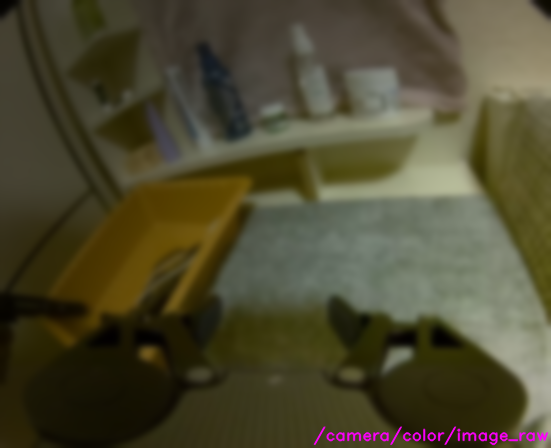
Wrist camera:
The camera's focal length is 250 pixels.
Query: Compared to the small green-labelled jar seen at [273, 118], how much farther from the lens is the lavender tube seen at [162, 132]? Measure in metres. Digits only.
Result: 0.047
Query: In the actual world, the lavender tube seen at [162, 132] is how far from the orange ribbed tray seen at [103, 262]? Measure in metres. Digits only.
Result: 0.217
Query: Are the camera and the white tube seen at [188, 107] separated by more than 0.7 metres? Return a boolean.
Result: False
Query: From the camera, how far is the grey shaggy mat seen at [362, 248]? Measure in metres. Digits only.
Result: 0.256
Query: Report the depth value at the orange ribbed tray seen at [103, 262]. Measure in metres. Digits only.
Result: 0.312
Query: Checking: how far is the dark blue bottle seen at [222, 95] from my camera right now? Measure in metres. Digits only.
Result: 0.304
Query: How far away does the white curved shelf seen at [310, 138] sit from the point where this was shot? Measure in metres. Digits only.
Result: 0.274
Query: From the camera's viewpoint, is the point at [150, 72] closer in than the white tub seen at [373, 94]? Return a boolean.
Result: False
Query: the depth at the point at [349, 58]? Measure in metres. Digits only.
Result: 0.260
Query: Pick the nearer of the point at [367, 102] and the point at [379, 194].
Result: point at [367, 102]
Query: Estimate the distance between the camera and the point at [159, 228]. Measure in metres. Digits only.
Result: 0.395
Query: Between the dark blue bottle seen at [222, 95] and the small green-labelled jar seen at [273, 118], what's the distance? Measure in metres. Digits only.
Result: 0.078
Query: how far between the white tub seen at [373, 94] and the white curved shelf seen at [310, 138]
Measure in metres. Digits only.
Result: 0.091
